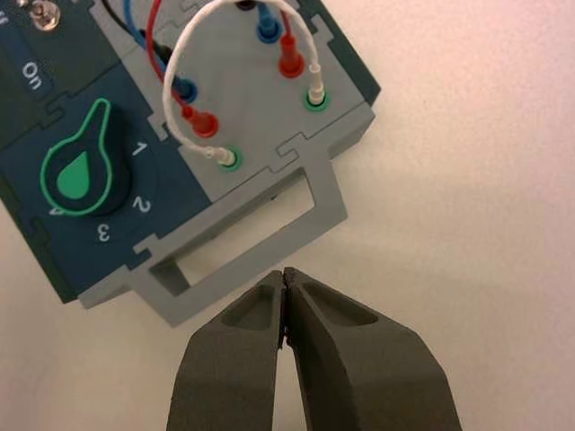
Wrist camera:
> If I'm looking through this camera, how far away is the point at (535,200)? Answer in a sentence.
The point at (535,200) has a depth from the camera of 28.2 centimetres.
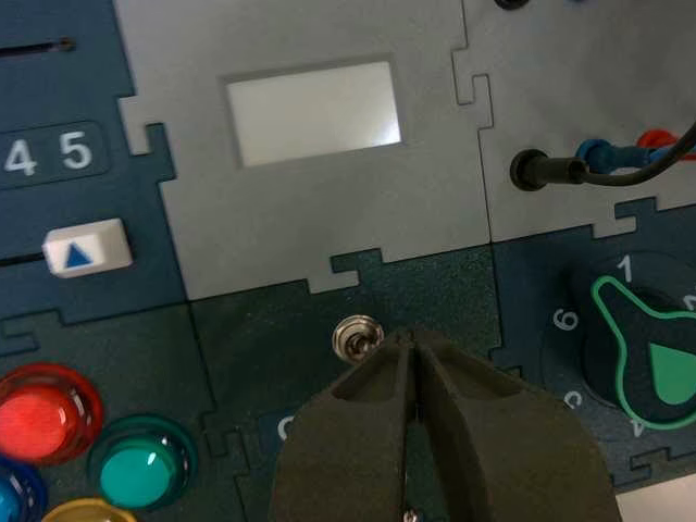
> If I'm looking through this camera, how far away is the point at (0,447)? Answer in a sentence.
The point at (0,447) has a depth from the camera of 14.1 centimetres.
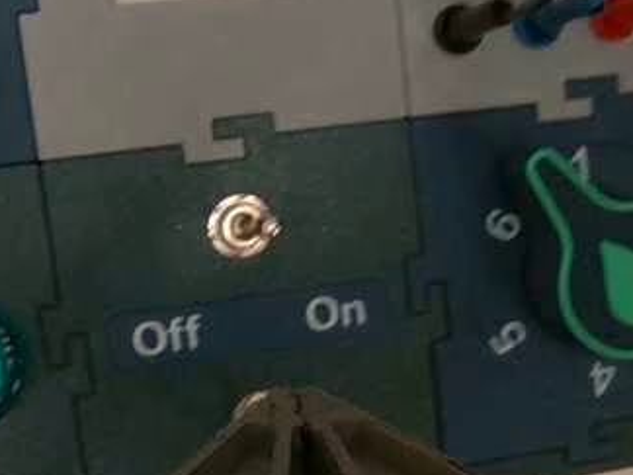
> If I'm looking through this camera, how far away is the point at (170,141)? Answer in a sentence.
The point at (170,141) has a depth from the camera of 22.2 centimetres.
